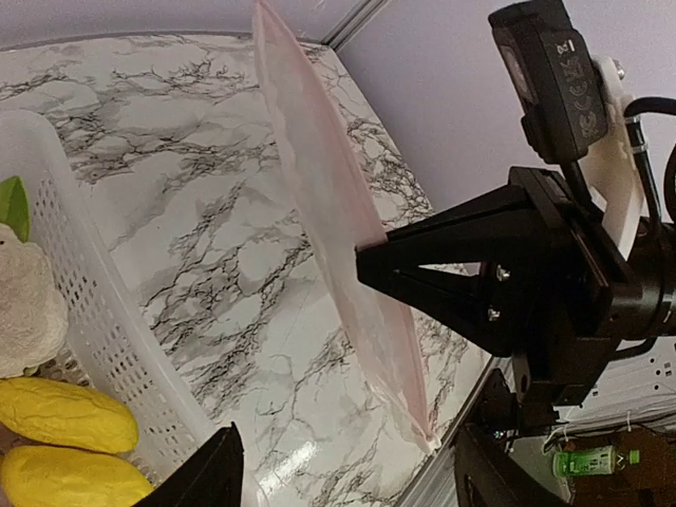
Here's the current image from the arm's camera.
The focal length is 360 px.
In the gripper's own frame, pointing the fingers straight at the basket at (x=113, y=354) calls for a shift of 16.0 cm left and 5.7 cm down.
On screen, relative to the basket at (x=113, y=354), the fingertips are lower.
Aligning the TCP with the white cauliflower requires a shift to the left.
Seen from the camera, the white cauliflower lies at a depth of 17.9 cm.
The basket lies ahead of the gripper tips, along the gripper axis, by 9.6 cm.
